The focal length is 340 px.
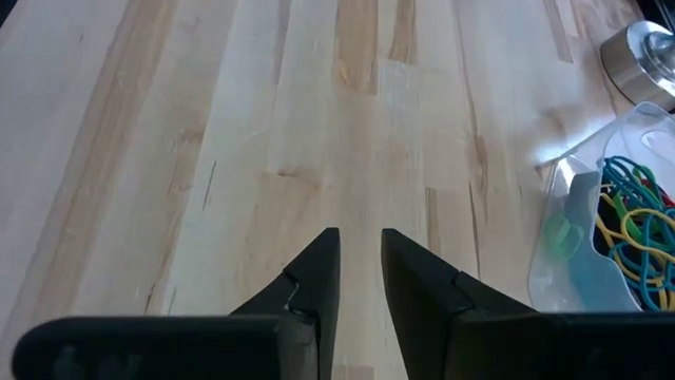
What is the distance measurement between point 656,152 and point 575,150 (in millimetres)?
135

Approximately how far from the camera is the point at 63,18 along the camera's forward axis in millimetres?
245

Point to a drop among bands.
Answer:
(628, 215)

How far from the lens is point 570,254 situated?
286mm

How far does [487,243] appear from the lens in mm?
283

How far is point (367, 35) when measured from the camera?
0.332 metres

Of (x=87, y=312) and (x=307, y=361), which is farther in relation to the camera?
(x=87, y=312)

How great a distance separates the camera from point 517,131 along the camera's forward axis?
1.132 feet

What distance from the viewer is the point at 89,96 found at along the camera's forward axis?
0.230 m

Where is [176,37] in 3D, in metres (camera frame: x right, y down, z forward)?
(-0.124, -0.118, 0.267)

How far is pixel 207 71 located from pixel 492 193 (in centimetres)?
25.9

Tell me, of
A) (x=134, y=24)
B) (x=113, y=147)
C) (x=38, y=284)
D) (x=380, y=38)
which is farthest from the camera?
(x=380, y=38)

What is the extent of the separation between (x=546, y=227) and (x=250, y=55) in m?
0.299

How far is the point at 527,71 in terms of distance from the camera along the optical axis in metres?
0.389

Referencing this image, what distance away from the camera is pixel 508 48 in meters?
0.394

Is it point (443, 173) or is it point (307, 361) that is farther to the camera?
point (443, 173)

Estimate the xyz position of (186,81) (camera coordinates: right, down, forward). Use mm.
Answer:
(-111, -79, 255)

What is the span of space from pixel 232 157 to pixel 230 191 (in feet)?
0.084
